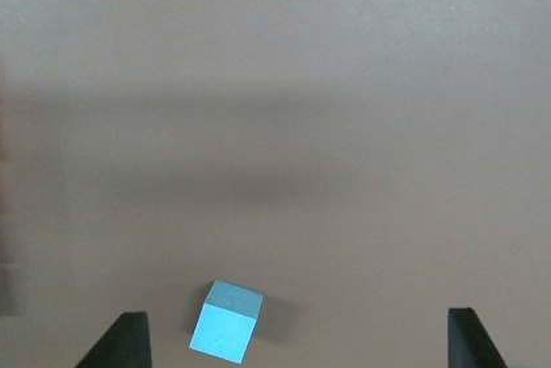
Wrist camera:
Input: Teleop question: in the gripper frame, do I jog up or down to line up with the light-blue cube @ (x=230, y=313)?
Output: down
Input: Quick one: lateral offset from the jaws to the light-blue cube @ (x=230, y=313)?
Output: left 10.0 cm
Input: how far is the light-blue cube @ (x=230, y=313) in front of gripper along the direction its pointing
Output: 37.8 cm
